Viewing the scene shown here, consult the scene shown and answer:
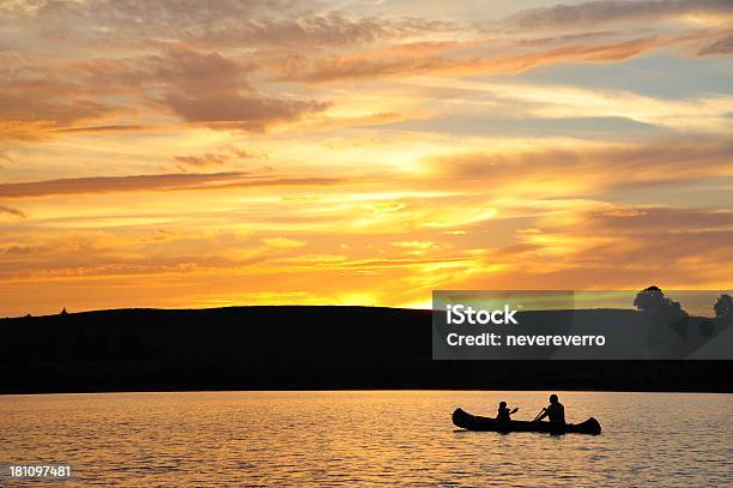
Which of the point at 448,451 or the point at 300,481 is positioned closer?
the point at 300,481

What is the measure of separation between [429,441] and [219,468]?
19795 millimetres

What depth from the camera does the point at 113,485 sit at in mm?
54344

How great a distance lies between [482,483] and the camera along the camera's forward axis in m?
54.3

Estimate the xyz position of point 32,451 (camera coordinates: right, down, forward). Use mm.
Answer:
(-21482, 13344, 71375)

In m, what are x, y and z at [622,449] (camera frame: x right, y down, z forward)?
(16.87, 13.51, 73.12)

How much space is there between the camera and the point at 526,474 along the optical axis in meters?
58.9

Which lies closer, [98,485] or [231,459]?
[98,485]

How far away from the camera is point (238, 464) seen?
6469cm

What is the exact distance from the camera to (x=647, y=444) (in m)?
77.1

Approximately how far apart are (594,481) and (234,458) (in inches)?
906

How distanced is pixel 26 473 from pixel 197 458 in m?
12.4

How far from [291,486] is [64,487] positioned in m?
10.8

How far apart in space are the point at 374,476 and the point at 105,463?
16927 millimetres

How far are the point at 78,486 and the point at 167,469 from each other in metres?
8.95

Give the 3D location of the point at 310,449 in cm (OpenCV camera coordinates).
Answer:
(-369, 1358, 7350)

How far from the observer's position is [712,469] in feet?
202

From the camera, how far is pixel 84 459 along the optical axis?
66.2m

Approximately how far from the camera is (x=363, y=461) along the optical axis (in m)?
65.4

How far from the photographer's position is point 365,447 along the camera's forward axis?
242 feet

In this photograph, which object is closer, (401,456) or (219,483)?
(219,483)
